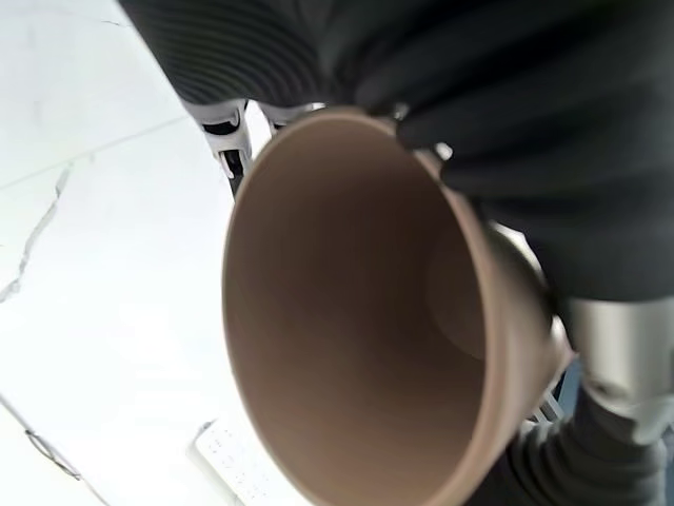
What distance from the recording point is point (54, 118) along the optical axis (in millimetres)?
617

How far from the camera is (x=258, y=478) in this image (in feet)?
2.084

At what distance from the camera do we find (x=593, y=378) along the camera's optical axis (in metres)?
0.096

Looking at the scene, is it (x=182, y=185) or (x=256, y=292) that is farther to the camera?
(x=182, y=185)

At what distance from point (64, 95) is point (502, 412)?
88.8 cm

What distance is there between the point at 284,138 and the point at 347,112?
30 mm

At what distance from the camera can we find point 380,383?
132 mm

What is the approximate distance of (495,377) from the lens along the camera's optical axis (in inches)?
3.12

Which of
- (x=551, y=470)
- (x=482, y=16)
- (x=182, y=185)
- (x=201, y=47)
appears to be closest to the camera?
(x=482, y=16)

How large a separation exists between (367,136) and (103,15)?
0.958 meters

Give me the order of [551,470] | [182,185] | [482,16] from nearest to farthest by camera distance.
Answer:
[482,16] → [551,470] → [182,185]

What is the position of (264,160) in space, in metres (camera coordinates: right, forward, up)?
(-0.026, 0.109, 0.037)

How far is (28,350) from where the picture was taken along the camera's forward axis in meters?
0.524

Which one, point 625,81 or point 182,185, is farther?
point 182,185

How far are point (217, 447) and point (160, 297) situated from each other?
0.991ft

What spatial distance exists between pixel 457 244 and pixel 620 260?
3.01 inches

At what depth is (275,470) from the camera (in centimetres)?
65.5

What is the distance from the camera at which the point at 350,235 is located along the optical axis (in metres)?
0.135

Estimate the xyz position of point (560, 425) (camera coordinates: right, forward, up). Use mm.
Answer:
(85, 128, -59)

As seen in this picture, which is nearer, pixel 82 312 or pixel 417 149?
pixel 417 149

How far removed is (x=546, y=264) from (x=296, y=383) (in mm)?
96

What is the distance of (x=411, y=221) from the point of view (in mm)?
136

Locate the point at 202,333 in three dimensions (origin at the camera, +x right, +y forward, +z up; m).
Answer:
(-0.283, 0.666, -0.121)
